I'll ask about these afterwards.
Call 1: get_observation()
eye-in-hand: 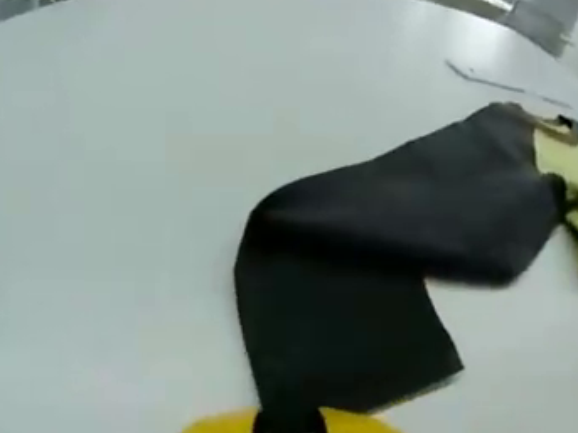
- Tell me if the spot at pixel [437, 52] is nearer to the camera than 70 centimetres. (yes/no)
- Yes.
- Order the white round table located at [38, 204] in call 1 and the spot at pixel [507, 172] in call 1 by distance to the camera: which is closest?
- The white round table located at [38, 204] in call 1.
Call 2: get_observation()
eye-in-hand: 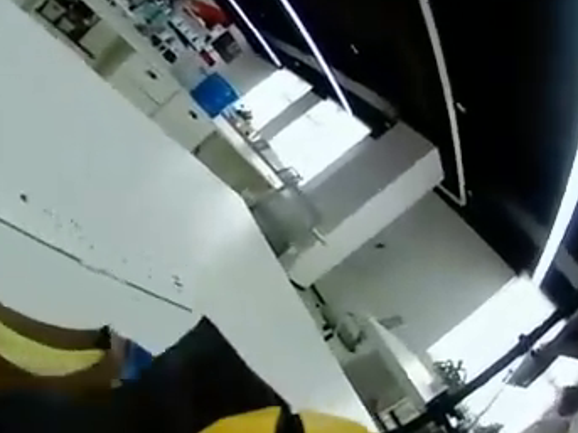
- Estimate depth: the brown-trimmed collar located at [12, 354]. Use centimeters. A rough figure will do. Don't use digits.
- Fourteen centimetres.
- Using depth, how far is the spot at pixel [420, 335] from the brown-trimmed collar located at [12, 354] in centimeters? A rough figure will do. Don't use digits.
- Four hundred seventy-nine centimetres.
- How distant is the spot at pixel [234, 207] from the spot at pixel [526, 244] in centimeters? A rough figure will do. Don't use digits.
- Four hundred thirty-three centimetres.
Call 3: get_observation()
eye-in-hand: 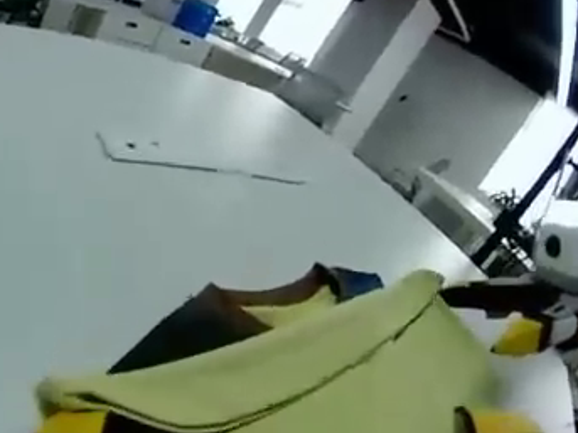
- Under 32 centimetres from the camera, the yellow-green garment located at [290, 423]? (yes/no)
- Yes.
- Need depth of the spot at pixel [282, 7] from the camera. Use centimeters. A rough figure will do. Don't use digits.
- Five hundred sixty-three centimetres.
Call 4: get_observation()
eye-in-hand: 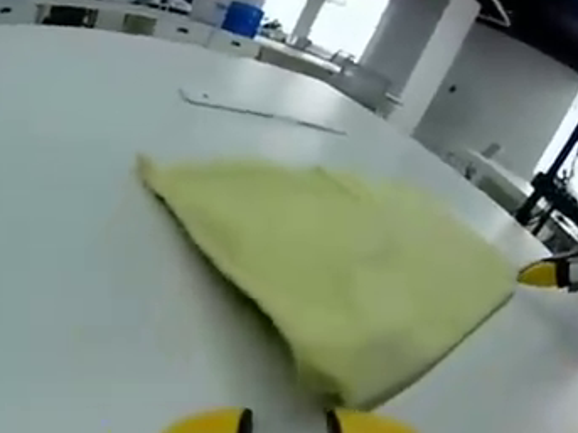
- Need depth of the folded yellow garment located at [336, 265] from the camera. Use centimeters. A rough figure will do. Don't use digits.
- Twenty-three centimetres.
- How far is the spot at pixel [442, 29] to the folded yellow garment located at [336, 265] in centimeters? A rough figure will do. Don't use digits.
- Four hundred sixty-one centimetres.
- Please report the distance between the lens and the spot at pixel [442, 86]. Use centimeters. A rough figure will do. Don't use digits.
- Four hundred seventy-seven centimetres.
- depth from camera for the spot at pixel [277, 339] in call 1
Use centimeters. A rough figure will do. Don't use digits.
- Fourteen centimetres.
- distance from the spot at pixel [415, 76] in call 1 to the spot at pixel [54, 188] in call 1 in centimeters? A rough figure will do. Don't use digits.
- Thirty-seven centimetres.
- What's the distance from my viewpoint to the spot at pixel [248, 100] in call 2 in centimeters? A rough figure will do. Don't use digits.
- Six hundred forty-one centimetres.
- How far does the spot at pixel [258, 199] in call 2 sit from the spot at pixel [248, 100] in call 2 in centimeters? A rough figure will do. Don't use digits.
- Four hundred six centimetres.
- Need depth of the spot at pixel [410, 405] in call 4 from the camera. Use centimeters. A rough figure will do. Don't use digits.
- Sixteen centimetres.
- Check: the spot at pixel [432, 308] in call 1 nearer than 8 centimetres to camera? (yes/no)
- No.
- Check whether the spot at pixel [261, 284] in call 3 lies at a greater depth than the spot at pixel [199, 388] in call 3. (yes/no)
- Yes.
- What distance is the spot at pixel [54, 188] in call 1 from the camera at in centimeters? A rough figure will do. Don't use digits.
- Nineteen centimetres.
